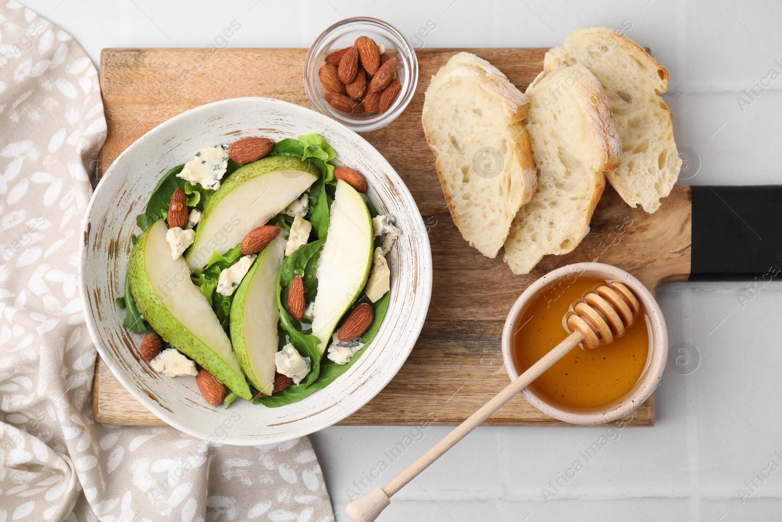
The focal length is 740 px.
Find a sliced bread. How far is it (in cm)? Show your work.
Pixel: (562, 165)
Edges: (526, 273), (584, 68)
Apparent span = √((584 − 526)² + (273 − 68)²) = 213 px
Real span ≈ 11.9 cm
Distance from the camera = focal length × real span ÷ apparent span = 740 × 11.9 ÷ 213 = 41.3 cm
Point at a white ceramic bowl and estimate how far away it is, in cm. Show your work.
Pixel: (117, 248)
Edges: (98, 185), (399, 364)
Apparent span = √((399 − 98)² + (364 − 185)²) = 350 px
Real span ≈ 19.0 cm
Distance from the camera = focal length × real span ÷ apparent span = 740 × 19.0 ÷ 350 = 40.2 cm
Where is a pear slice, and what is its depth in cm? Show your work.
Pixel: (182, 308)
Edges: (136, 242), (242, 397)
Apparent span = √((242 − 136)² + (397 − 242)²) = 188 px
Real span ≈ 10.2 cm
Distance from the camera = focal length × real span ÷ apparent span = 740 × 10.2 ÷ 188 = 40.1 cm
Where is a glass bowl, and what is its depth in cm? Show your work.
Pixel: (347, 40)
Edges: (304, 60), (418, 78)
Apparent span = √((418 − 304)² + (78 − 60)²) = 115 px
Real span ≈ 6.6 cm
Distance from the camera = focal length × real span ÷ apparent span = 740 × 6.6 ÷ 115 = 42.5 cm
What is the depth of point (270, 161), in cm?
41.0
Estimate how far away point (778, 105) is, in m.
0.462
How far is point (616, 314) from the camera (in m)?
0.393
